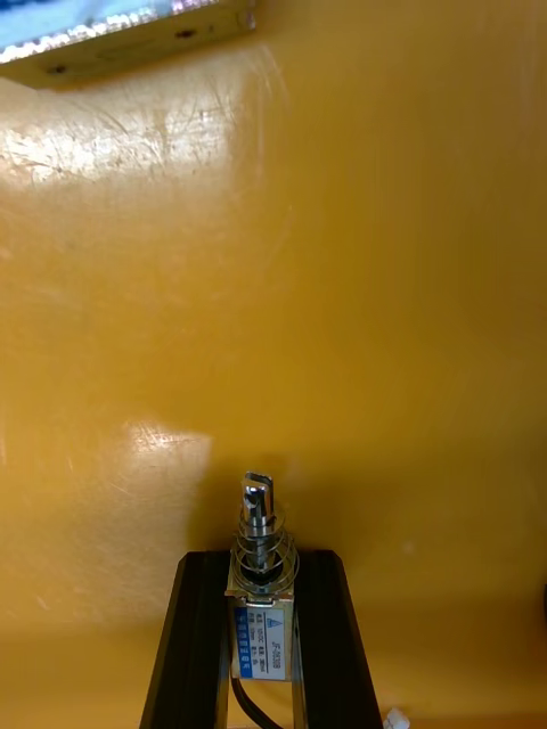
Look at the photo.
Prompt: How much distance separates the camera from the point at 164,394? (in m) Roughly is fine.
Response: As far as I can tell, the point at 164,394 is 0.08 m from the camera.

Prompt: How far off is the point at 155,152 from whoever took this picture? (in m) Roughly is fine.
Response: Seen from the camera, the point at 155,152 lies at a depth of 0.06 m.

Prompt: Determine whether the point at 417,455 is located at a distance greater than 0.2 m from the camera. Yes or no?
Response: No.

Prompt: Can you tell me whether the point at 35,670 or the point at 429,475 is closer to the camera?
Response: Between the point at 35,670 and the point at 429,475, the one closer to the camera is the point at 429,475.

Prompt: What's the depth to the point at 251,664? (in m) Roughly is fine.
Response: The point at 251,664 lies at roughly 0.09 m from the camera.

Prompt: What is the depth value of the point at 149,415? (in m) Roughly is fine.
Response: From where the picture was taken, the point at 149,415 is about 0.08 m away.

